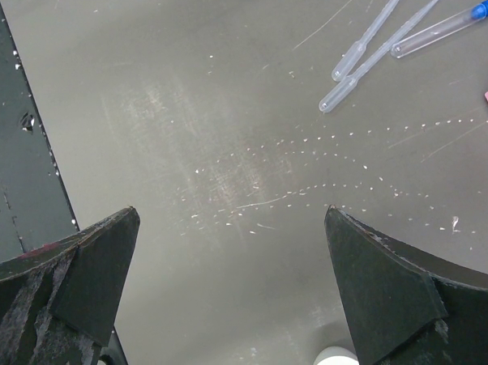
> What's the camera depth reading for the blue cap at (485,6)? Give it in inches.
approx. 10.1 inches
> Tell me which way, left or right, the TCP should go for the blue cap at (485,6).
right
